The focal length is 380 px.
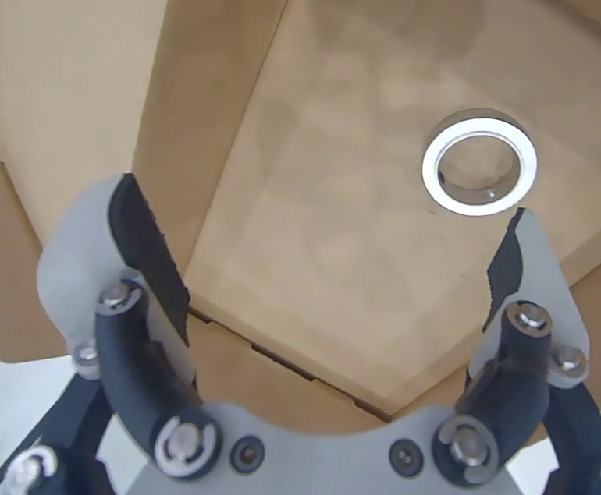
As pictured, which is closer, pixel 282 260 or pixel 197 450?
pixel 197 450

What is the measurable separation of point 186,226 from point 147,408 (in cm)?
18.3

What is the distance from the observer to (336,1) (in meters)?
0.148

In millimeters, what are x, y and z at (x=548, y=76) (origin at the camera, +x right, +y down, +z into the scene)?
(104, -70, 139)

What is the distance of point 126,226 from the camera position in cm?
9.5

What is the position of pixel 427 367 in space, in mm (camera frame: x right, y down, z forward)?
(90, 85, 271)

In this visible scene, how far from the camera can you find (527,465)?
1.018 feet

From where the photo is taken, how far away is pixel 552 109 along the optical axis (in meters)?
0.146

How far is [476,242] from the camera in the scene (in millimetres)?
197

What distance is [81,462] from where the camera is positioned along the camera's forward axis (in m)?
0.076

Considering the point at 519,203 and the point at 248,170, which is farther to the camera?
the point at 248,170

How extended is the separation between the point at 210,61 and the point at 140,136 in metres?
0.043

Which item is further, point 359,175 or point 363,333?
point 363,333

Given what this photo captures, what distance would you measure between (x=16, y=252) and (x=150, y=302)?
0.931 ft

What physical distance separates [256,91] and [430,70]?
0.088 m

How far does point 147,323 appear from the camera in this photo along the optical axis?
3.25 inches

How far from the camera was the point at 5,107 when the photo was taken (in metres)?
0.284

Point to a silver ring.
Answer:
[481, 163]
